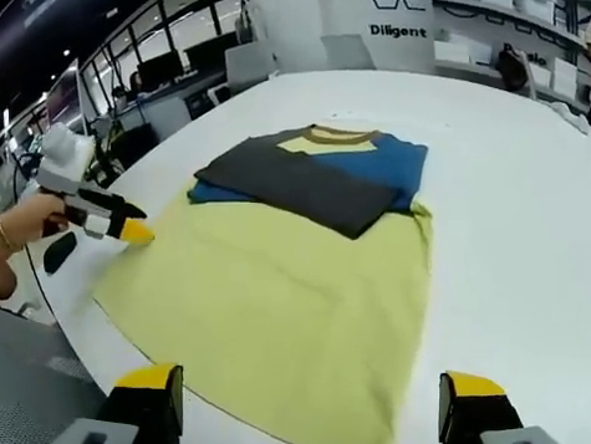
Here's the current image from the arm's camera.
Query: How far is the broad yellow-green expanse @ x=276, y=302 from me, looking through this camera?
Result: Its depth is about 213 millimeters.
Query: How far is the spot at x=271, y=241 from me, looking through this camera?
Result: Its depth is about 269 millimeters.
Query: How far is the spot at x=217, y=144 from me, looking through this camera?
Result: Its depth is about 521 millimeters.
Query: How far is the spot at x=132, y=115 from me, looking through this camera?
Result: Its depth is about 2097 millimeters.
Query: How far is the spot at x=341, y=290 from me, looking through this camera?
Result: Its depth is about 211 millimeters.
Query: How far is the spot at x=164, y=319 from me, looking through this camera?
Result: Its depth is about 220 millimeters.
